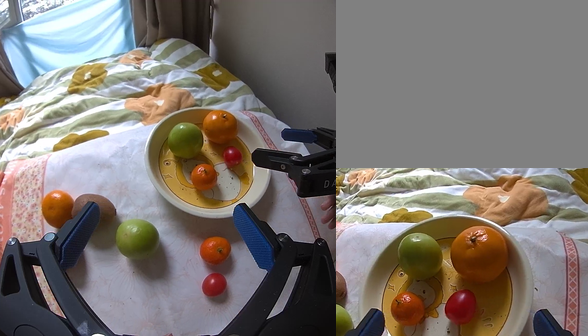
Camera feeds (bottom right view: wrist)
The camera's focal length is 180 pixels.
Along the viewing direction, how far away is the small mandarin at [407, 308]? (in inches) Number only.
6.7
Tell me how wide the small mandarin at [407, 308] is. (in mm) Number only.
37
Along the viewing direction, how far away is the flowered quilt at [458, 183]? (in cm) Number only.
64.0
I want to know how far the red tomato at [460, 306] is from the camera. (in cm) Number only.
16.3
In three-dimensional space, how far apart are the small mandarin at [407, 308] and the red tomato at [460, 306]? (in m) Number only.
0.053
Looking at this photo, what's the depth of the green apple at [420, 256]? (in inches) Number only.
7.4
